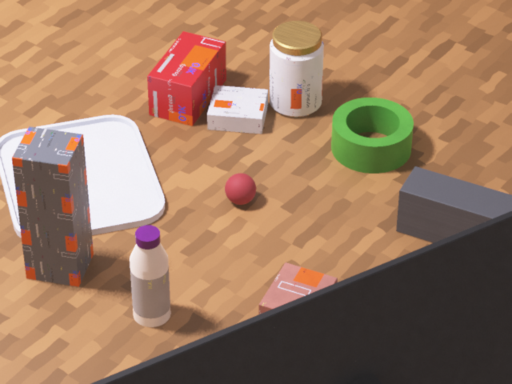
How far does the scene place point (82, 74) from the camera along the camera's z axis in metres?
2.367

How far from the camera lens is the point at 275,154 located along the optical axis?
87.33 inches

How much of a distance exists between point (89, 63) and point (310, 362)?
1.046 meters

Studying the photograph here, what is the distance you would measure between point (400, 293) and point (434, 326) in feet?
0.267

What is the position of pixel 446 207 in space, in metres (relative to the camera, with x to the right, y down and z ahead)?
(0.247, 0.020, 2.027)

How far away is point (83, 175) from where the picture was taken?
1954 millimetres

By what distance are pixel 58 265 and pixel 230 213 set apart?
0.262 meters

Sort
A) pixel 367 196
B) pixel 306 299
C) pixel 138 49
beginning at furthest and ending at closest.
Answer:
1. pixel 138 49
2. pixel 367 196
3. pixel 306 299

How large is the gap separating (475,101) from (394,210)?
284mm

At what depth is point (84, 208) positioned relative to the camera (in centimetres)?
197.9

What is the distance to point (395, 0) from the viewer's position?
2.526m

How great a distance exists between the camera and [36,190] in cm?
191.5

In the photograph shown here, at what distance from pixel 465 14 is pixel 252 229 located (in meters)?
0.620

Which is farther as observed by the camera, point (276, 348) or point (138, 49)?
point (138, 49)

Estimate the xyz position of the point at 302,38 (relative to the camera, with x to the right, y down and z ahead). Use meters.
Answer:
(0.065, -0.219, 2.223)

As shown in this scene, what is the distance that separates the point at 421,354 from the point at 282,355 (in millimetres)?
182

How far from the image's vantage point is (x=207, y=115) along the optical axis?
7.365 ft

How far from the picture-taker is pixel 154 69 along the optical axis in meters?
2.254

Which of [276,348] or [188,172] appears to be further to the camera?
[188,172]

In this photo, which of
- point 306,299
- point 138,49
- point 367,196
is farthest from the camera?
point 138,49

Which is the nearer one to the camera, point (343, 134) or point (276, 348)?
point (276, 348)

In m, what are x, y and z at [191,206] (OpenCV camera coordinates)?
(-0.088, 0.020, 2.130)

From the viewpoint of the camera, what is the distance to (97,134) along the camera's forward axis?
2247 mm
